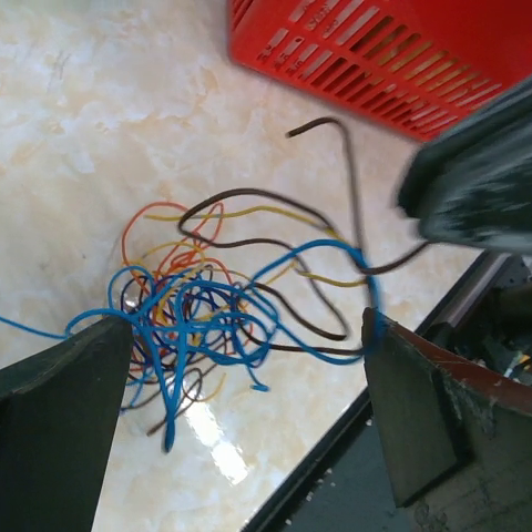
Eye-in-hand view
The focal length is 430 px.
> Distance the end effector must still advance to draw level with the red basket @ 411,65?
about 27.2 centimetres
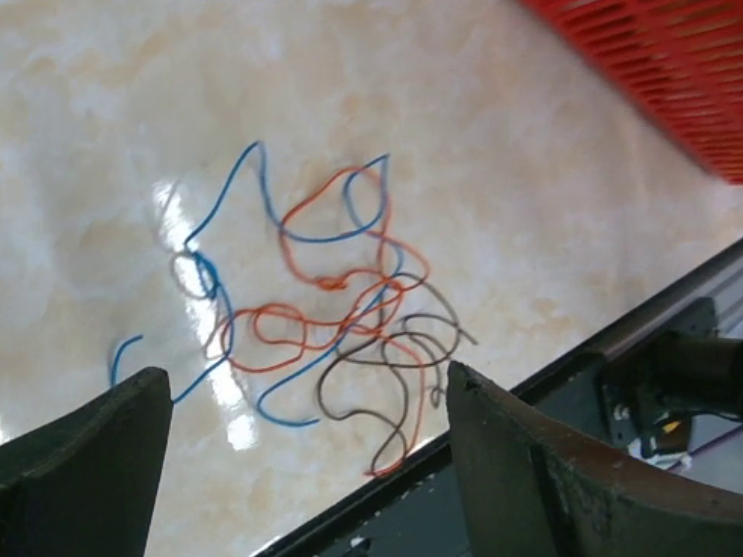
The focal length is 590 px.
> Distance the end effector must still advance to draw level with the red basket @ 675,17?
about 28.0 centimetres
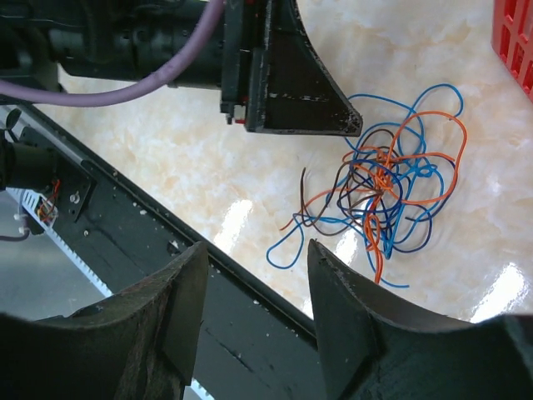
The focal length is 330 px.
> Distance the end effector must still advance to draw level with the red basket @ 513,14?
about 13.7 centimetres
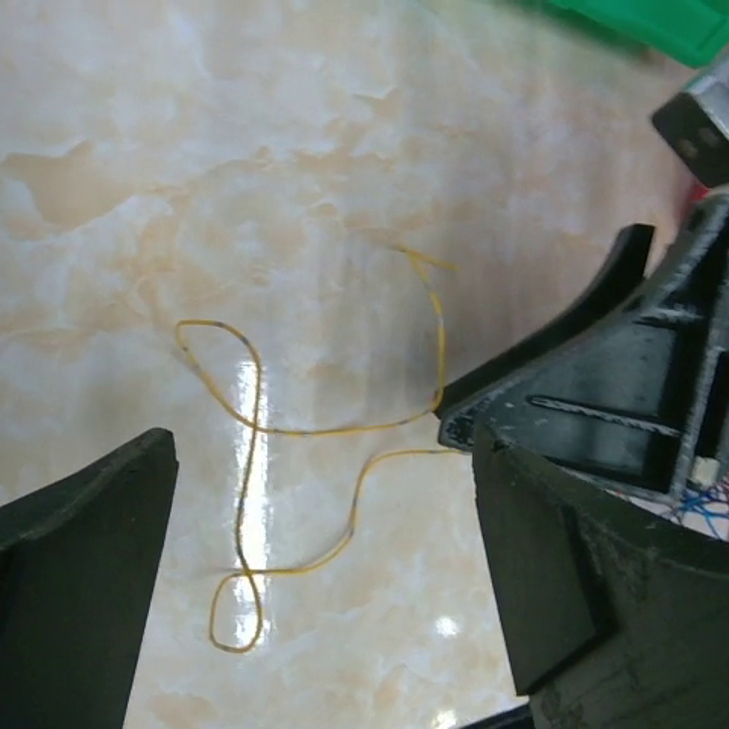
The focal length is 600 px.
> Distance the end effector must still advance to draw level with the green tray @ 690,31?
about 28.8 centimetres
